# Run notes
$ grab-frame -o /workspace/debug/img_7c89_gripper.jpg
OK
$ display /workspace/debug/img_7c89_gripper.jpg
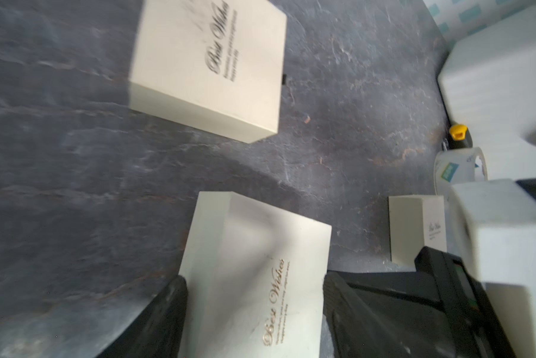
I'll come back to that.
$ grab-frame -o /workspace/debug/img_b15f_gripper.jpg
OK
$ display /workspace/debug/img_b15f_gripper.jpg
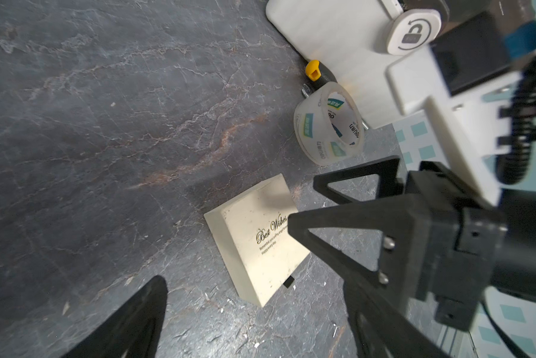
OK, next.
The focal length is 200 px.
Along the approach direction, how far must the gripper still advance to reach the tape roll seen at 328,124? 0.192 m in the pointing direction.
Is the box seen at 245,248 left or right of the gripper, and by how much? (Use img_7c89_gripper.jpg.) About 0.004 m to the left.
